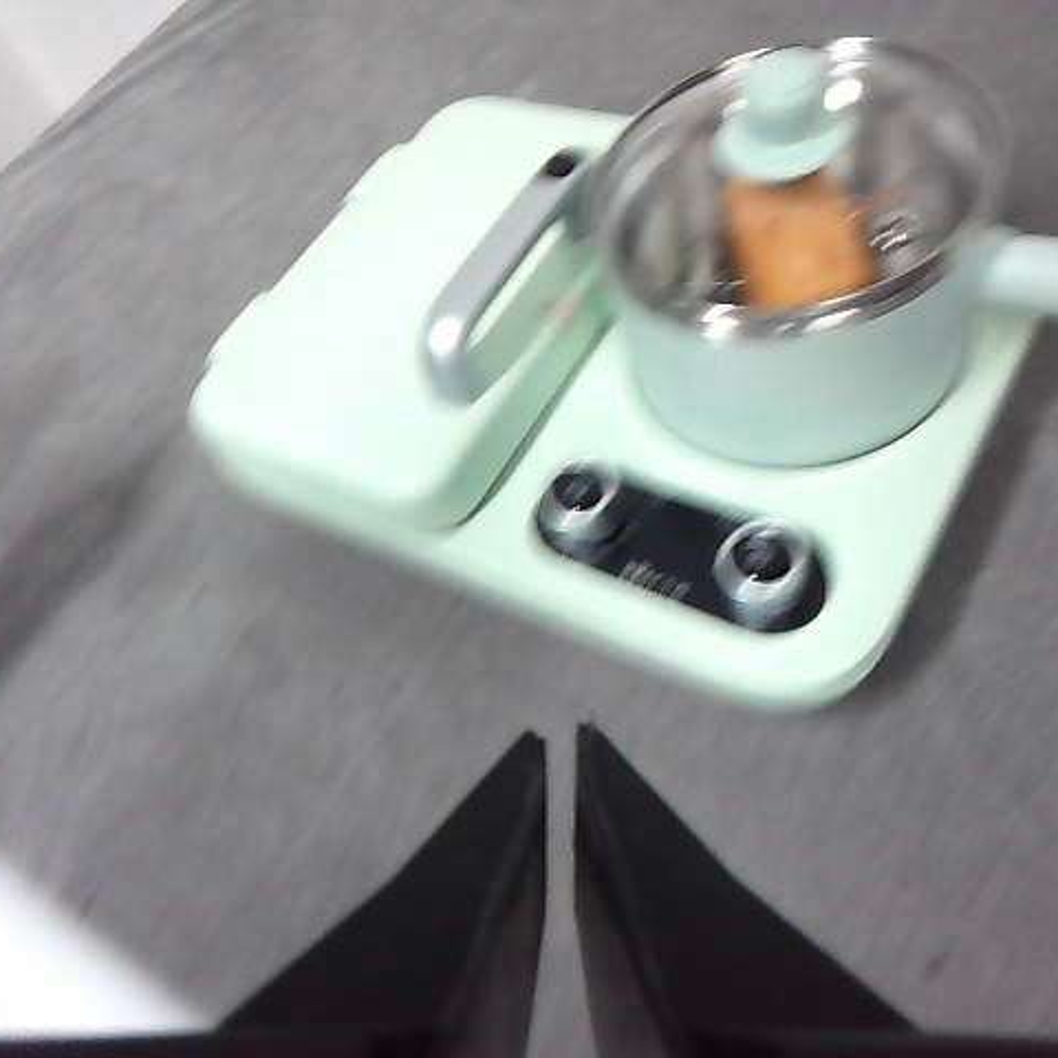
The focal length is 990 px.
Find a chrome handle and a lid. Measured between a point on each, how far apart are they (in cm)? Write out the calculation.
Chrome handle: at (461, 375), depth ≈ 43.3 cm
Lid: at (882, 115), depth ≈ 39.5 cm
Offset in the image plane ≈ 19.6 cm
Depth offset = 43.3 − 39.5 = 3.8 cm
Distance = √(offset in the image plane² + depth offset²) = √(19.6² + 3.8²) = 20.0 cm
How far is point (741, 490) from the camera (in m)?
0.422
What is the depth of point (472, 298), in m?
0.427
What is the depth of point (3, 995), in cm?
44.1
